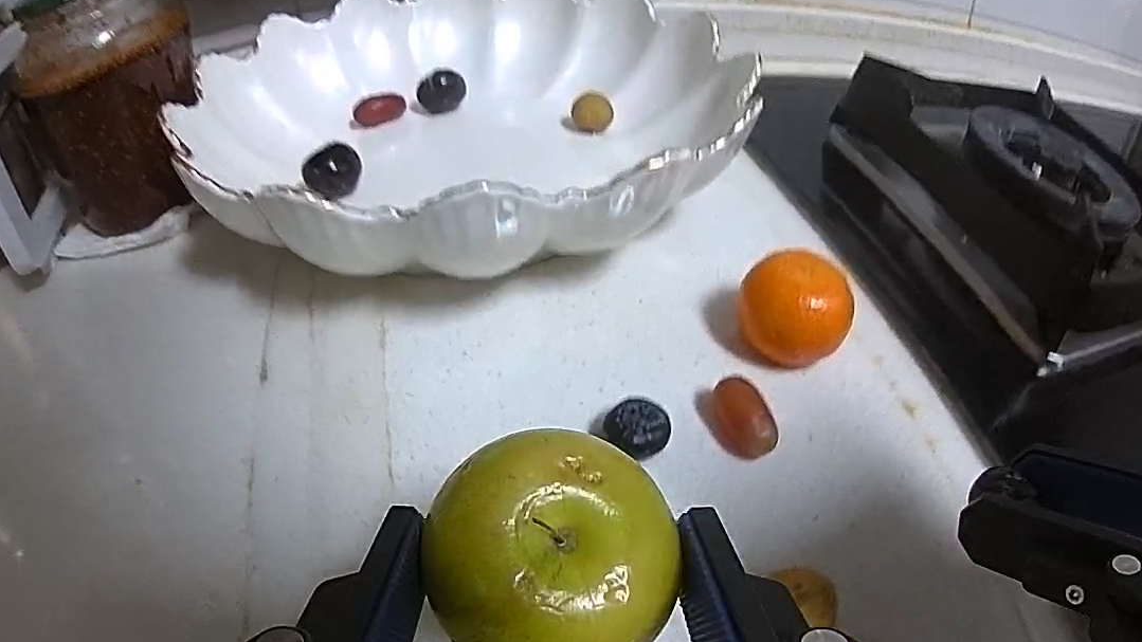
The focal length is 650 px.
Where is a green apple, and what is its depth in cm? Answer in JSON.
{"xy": [551, 557], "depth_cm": 10.0}
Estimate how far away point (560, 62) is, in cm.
38.3
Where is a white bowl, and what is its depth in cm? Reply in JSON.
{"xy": [451, 228], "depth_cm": 20.2}
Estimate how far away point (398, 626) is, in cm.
9.4
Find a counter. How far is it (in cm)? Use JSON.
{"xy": [133, 483], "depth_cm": 19.8}
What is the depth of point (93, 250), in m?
0.292
